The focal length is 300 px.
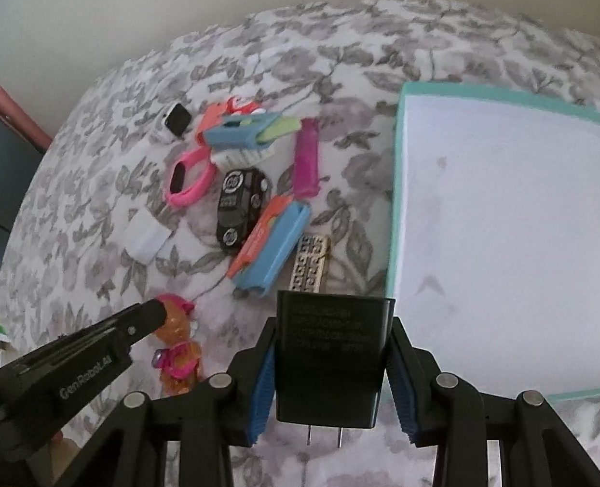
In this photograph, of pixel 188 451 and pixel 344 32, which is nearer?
pixel 188 451

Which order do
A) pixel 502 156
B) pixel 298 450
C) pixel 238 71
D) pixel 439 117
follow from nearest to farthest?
pixel 298 450 < pixel 502 156 < pixel 439 117 < pixel 238 71

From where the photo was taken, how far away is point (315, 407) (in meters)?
0.097

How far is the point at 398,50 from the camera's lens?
0.859ft

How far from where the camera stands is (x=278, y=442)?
16.9cm

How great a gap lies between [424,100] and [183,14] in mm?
567

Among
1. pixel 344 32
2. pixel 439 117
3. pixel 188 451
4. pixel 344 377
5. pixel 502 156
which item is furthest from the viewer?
pixel 344 32

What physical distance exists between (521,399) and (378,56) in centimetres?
32.5

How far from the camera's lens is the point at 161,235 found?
254mm

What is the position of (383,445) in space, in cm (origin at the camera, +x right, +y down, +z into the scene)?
(4.9, 12.7, 14.9)

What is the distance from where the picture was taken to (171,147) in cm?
31.7

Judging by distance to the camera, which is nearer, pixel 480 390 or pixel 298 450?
pixel 480 390

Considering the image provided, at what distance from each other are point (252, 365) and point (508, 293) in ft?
0.542

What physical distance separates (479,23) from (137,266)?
19.77 inches

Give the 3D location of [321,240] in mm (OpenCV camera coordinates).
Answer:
(14, -2, 199)

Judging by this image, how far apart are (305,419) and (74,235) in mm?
410

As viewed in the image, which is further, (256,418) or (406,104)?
(406,104)

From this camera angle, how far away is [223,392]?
0.072m

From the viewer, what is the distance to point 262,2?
411 millimetres

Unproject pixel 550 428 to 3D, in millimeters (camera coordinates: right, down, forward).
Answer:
(61, 47, 43)

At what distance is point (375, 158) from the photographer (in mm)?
226

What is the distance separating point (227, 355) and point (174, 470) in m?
0.122

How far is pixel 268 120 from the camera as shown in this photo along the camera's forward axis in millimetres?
208
